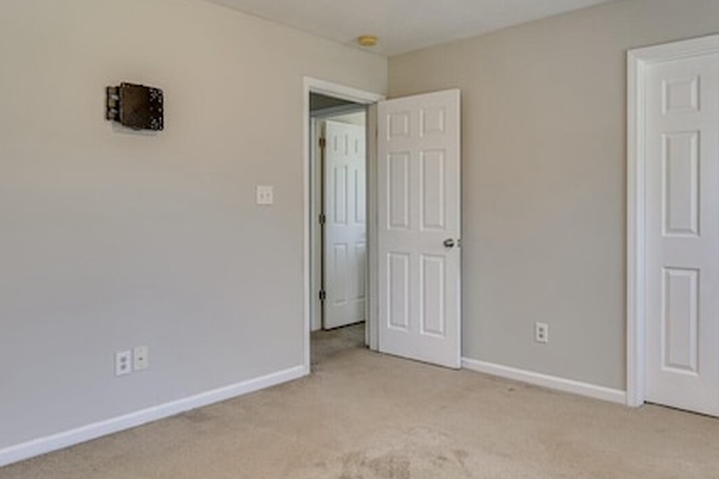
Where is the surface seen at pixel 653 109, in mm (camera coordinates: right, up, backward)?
(1668, 740, -3047)

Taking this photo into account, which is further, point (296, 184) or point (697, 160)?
point (296, 184)

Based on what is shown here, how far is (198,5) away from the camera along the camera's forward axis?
310 cm

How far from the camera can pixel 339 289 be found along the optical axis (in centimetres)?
526

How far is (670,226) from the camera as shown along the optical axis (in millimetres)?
3045

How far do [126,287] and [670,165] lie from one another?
9.86 feet

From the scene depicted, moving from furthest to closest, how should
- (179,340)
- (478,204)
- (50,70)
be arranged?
(478,204) → (179,340) → (50,70)

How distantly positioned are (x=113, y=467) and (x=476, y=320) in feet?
7.72

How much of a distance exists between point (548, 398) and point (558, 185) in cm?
128

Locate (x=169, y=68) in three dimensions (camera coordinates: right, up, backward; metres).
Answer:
(-1.04, 0.94, -3.00)

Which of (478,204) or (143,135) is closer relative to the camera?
(143,135)

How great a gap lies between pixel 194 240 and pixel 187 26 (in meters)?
1.21

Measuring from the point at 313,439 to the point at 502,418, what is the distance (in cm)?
101

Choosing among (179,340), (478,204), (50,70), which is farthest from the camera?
(478,204)

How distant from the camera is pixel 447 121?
3814 millimetres

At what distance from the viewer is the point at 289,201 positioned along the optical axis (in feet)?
11.9

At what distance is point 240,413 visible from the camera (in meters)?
3.10

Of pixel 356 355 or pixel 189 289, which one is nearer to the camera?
pixel 189 289

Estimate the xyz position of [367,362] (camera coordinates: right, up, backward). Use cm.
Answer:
(7, -89, -408)

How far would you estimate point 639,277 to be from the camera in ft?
10.2

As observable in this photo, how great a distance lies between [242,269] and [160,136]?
92cm

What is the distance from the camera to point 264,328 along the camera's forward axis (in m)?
3.53

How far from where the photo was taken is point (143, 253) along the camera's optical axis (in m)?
2.95
